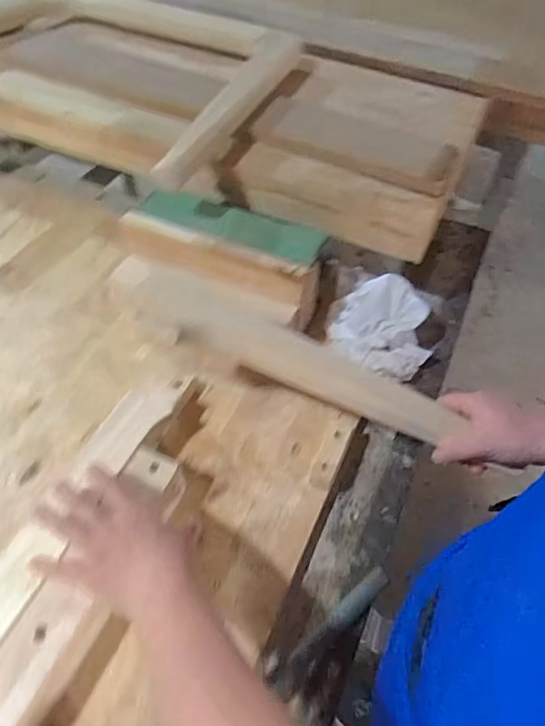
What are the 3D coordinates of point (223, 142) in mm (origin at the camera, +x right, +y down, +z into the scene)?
(-64, -292, 722)

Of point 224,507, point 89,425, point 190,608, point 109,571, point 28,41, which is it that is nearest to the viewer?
point 190,608

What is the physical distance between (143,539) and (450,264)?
25.99 inches

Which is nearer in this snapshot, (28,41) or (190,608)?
(190,608)

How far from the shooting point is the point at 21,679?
0.447 metres

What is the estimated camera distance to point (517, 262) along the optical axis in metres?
1.989

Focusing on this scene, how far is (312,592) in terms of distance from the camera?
1.826 ft

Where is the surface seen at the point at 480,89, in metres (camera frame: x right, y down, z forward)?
(0.342, -0.449, 0.868)

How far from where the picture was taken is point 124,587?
403 millimetres

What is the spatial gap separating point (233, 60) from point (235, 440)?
24.43 inches

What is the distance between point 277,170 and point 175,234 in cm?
16.5

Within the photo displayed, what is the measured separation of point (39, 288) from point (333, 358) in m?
0.460

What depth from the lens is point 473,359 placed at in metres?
1.674

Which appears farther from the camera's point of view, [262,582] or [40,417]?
[40,417]

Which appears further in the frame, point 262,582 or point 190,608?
point 262,582

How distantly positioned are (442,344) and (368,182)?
0.799ft

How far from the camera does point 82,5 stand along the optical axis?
913mm

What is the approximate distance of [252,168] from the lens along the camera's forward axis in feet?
2.369

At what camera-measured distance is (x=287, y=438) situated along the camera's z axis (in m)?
0.638

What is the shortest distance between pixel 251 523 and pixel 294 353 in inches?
7.58

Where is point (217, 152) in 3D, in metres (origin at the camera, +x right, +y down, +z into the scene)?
(-0.070, -0.275, 0.712)

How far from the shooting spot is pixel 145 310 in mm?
512

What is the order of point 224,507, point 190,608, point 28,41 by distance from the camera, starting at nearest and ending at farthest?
point 190,608 < point 224,507 < point 28,41
